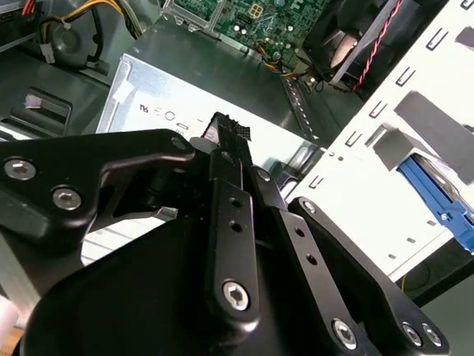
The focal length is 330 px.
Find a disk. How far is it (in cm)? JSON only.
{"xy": [434, 195], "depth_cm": 30.6}
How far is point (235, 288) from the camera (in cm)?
6.5
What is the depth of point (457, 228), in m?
0.27
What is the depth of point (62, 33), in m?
0.33
